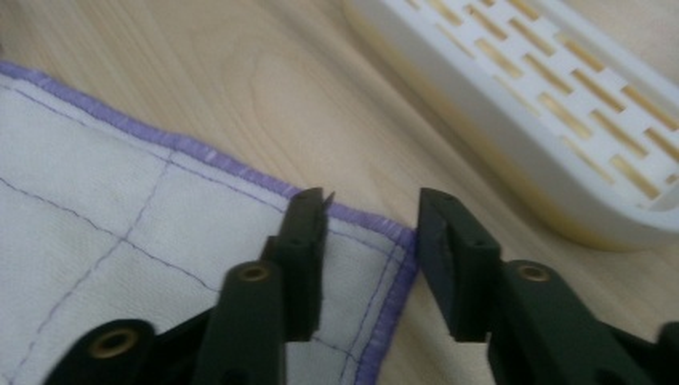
Between the cloth near column 120, row 265 and pixel column 484, row 76, the distance is 0.137 metres.
Along the camera's viewing axis, the cloth near column 120, row 265 is 0.117 metres out.
In the real scene, pixel column 402, row 60 and pixel column 335, row 223 are separated by 0.068 metres, point to point.
The picture puts pixel column 335, row 223 at a depth of 0.122 metres.
The distance between the lens and pixel column 484, row 76 is 0.113 metres.
Pixel column 445, row 69 lies at roughly 0.118 metres from the camera.
Pixel column 436, row 342 lies at roughly 0.108 metres from the camera.
Seen from the camera, of pixel column 151, row 302 and pixel column 402, row 60 the further one is pixel column 402, row 60.
